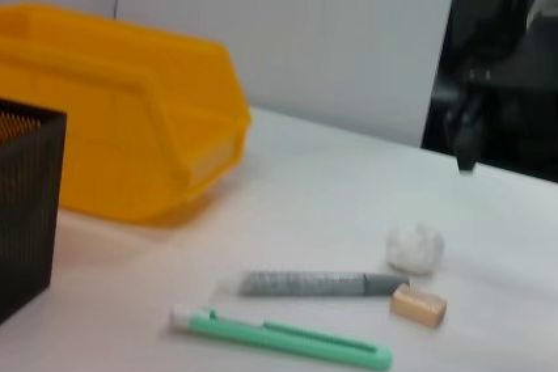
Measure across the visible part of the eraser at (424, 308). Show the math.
Actual size ≈ 3.4 cm
Edge pixels: (392, 296), (443, 315)
Apparent size = sqrt((443 - 392)^2 + (315 - 296)^2) = 54 px
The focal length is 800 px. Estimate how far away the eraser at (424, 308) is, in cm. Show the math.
Depth = focal length * actual size / apparent size = 800 * 3.4 / 54 = 50.4 cm
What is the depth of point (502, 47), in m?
1.910
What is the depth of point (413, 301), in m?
0.508
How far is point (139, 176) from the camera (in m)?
0.555
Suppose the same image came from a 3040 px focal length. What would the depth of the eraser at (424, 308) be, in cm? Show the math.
Depth = focal length * actual size / apparent size = 3040 * 3.4 / 54 = 191.4 cm
